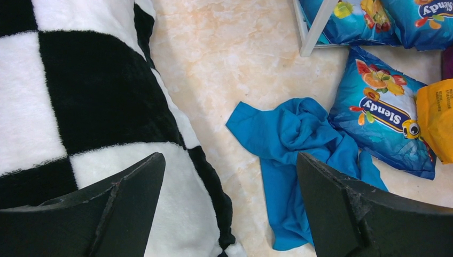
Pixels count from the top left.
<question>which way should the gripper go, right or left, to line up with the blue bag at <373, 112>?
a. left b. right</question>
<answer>b. right</answer>
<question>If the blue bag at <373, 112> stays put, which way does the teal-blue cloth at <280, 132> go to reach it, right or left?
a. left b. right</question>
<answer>b. right</answer>
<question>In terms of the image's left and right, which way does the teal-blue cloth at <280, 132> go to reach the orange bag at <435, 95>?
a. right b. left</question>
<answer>a. right</answer>
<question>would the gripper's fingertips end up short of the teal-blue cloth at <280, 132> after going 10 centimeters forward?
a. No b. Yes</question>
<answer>b. Yes</answer>
